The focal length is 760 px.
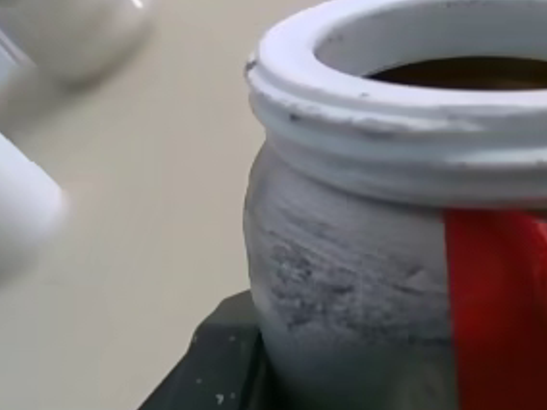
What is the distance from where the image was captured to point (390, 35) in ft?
0.238

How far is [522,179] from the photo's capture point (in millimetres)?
52

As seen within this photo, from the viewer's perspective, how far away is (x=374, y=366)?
6.0 cm

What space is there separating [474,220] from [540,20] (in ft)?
0.090

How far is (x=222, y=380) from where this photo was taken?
0.070 m

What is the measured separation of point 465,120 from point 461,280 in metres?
0.012

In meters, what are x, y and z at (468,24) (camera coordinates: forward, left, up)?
(0.072, -0.019, 0.018)

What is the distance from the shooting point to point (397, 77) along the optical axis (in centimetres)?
7.4

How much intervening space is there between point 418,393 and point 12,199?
1.390ft

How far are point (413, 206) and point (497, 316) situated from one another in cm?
1.0

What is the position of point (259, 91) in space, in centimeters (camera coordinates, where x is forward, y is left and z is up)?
(6.3, 0.1, 0.9)

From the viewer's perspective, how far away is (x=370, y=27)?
0.072m

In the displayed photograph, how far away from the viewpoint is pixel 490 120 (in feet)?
0.171

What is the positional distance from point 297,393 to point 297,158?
0.022 metres

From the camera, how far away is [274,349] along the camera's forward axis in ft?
0.229

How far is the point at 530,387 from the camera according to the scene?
0.056 m

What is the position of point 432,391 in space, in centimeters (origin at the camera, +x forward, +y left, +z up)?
(5.8, -1.2, -1.5)
